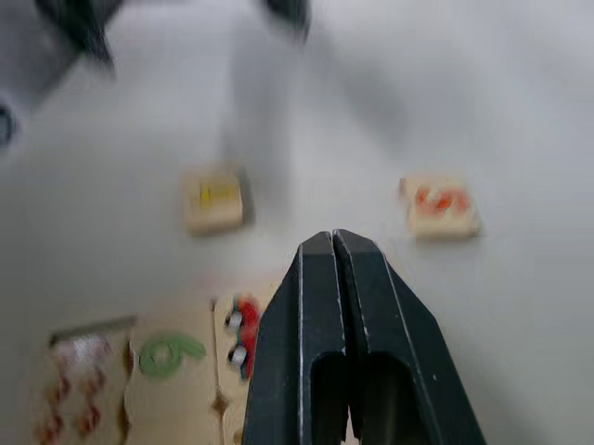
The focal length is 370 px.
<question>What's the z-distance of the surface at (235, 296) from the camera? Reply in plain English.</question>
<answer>The depth of the surface at (235, 296) is 14.0 cm.</answer>
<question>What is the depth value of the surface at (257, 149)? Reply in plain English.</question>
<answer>The z-distance from the camera to the surface at (257, 149) is 20.3 cm.</answer>
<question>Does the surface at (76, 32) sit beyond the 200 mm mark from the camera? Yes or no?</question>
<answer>no</answer>
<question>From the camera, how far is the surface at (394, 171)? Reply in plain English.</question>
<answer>From the lens, the surface at (394, 171) is about 18.5 cm away.</answer>
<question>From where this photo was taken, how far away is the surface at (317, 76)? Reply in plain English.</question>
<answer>From the lens, the surface at (317, 76) is about 25.2 cm away.</answer>
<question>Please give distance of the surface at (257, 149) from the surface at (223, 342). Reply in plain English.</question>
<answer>The actual distance between the surface at (257, 149) and the surface at (223, 342) is close to 11.2 cm.</answer>
